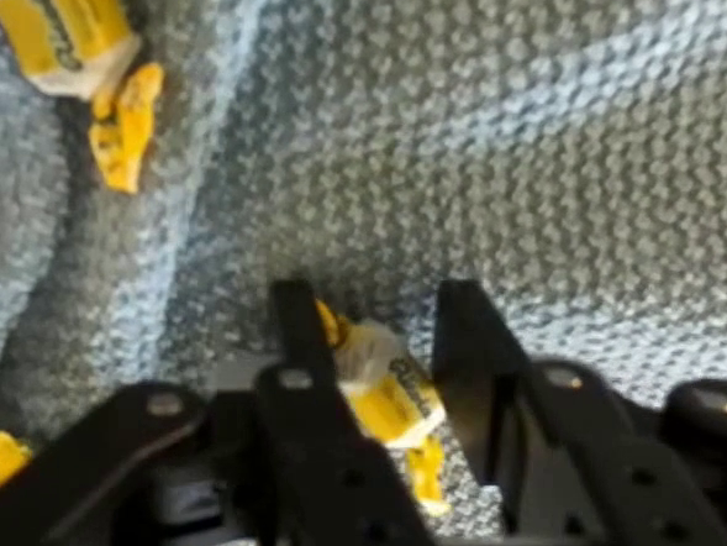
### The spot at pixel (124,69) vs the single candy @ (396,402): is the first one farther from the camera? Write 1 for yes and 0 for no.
0

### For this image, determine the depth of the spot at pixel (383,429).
0.168 m

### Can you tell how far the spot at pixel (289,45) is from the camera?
0.151 m

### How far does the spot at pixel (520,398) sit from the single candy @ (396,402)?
0.034 m

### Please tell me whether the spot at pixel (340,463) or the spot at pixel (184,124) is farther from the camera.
the spot at pixel (184,124)

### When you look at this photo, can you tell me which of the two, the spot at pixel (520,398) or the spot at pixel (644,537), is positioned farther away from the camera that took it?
the spot at pixel (520,398)

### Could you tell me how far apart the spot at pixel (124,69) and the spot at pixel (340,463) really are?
0.071 m

